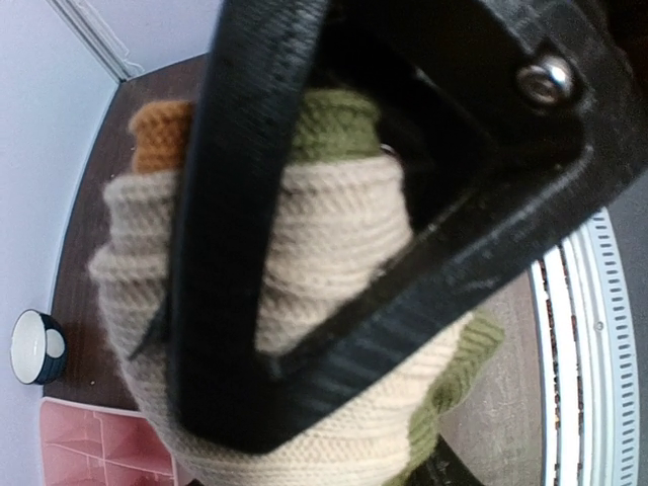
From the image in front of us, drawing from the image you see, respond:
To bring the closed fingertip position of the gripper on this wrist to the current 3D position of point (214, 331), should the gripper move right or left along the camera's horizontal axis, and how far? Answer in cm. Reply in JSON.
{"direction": "left", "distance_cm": 1.6}

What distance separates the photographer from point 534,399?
28.9 cm

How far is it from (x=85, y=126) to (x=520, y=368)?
84.4 centimetres

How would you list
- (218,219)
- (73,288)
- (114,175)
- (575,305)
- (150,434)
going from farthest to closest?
(114,175) > (73,288) > (150,434) > (575,305) > (218,219)

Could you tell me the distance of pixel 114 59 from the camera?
593 mm

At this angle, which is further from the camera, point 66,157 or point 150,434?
point 66,157

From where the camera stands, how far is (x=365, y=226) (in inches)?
1.70

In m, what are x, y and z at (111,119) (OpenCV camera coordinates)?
(-0.452, -0.272, 0.562)

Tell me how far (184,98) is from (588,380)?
2.373 feet

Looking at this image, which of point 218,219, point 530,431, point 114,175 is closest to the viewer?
point 218,219

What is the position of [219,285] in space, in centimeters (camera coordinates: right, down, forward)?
(-1.3, 0.4, 3.9)

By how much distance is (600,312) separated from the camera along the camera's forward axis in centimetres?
29.8

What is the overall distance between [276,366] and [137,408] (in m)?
0.438

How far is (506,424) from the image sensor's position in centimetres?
28.6

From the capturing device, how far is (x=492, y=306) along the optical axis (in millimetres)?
330

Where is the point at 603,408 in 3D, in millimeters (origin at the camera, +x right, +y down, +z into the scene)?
(295, 169, 264)

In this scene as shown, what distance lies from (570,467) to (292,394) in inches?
15.47

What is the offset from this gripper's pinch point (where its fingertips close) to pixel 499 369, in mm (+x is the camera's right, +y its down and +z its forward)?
(170, 66, 214)

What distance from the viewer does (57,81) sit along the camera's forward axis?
461 millimetres

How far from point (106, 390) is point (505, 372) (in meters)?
0.497

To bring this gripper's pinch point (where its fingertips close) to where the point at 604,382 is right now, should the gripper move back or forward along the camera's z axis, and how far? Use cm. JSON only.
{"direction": "forward", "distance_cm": 18.0}

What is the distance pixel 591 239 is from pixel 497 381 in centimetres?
20.4

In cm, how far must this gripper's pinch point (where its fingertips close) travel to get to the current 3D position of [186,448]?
5.5

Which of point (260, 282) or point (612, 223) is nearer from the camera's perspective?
point (260, 282)

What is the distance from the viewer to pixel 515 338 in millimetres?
314

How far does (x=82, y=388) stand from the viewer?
14.95 inches
